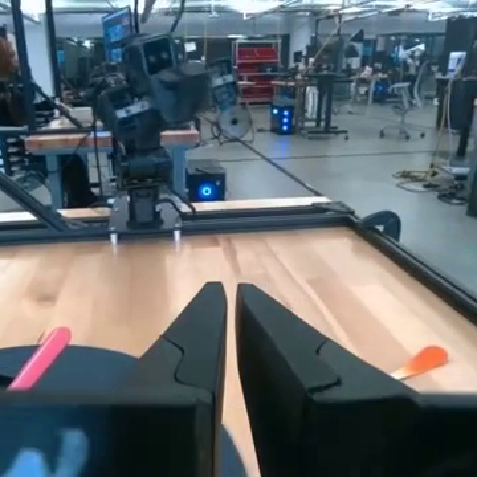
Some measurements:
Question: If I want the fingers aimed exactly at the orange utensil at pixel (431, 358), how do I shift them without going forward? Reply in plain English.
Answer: Shift 233 mm to the right and 211 mm down.

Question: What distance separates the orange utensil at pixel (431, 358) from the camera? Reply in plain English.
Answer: Estimated at 430 mm.

